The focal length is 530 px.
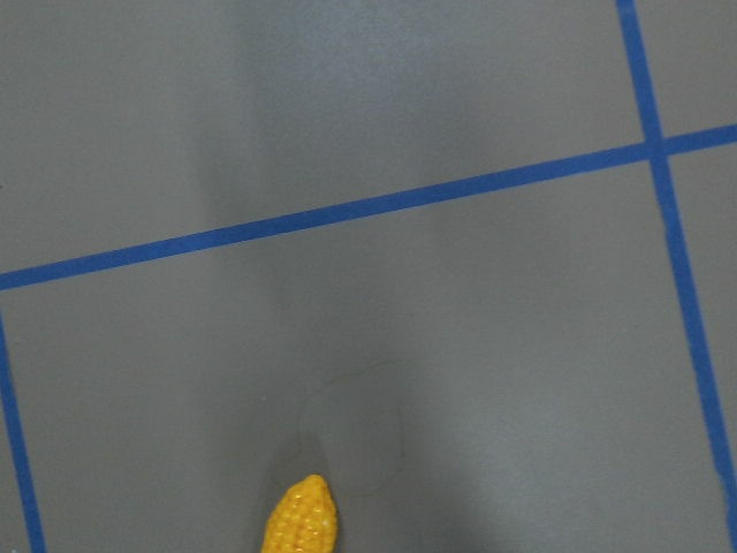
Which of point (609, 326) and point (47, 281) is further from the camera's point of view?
point (47, 281)

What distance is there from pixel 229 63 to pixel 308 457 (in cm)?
23.3

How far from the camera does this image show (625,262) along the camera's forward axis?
0.292 m

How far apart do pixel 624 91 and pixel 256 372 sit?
0.260 m

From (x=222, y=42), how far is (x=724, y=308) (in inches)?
12.56

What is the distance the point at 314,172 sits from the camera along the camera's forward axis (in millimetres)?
305

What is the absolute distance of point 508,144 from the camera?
0.971 feet

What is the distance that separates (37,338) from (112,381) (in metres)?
0.054

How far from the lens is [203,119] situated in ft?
1.016

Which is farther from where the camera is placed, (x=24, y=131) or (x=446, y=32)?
(x=24, y=131)

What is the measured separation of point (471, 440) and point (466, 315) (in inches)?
2.79

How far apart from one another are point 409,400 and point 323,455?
0.060 metres

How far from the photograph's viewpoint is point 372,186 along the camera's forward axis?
0.992 feet

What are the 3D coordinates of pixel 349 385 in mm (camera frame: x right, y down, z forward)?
(-11, 64, 305)

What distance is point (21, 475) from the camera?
1.061ft

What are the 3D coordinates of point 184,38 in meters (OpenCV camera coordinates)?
(-0.107, -0.138, 0.310)

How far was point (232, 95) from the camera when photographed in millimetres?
308

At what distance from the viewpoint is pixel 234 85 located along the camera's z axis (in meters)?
0.308

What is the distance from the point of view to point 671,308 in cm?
29.0

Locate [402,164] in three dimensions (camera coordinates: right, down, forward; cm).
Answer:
(1.9, -6.3, 30.1)
